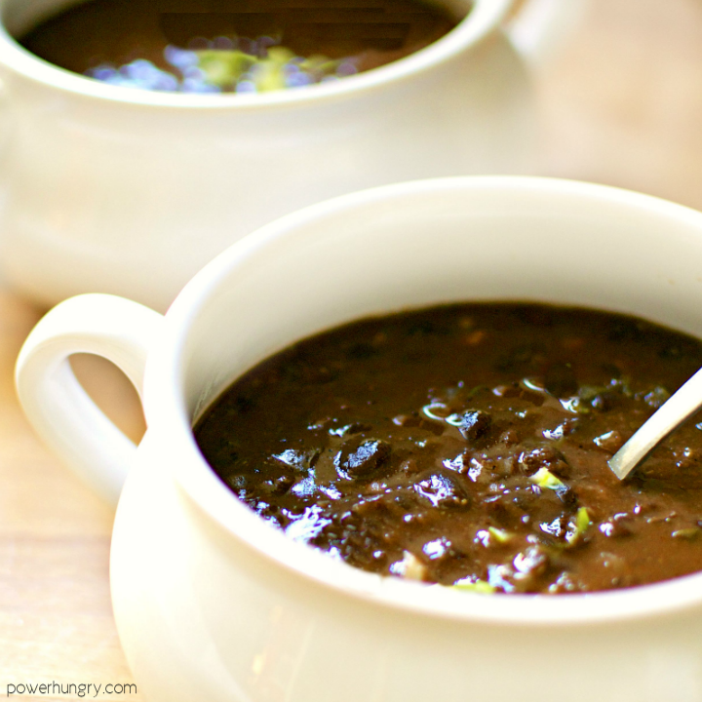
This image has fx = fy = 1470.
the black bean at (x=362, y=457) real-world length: 1.1 centimeters
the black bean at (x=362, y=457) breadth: 0.7 centimeters
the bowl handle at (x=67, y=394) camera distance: 30.7 centimeters
